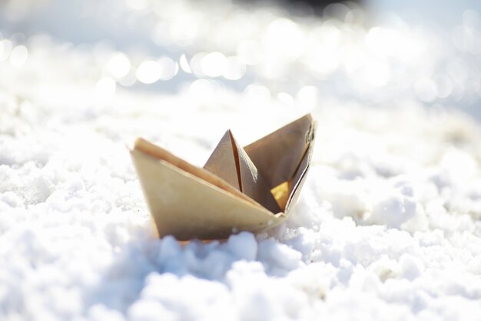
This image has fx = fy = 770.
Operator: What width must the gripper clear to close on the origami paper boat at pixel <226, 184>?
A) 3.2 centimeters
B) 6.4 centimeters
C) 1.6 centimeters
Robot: B) 6.4 centimeters
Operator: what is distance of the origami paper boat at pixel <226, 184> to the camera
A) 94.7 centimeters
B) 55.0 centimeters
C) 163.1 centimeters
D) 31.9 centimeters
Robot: B) 55.0 centimeters
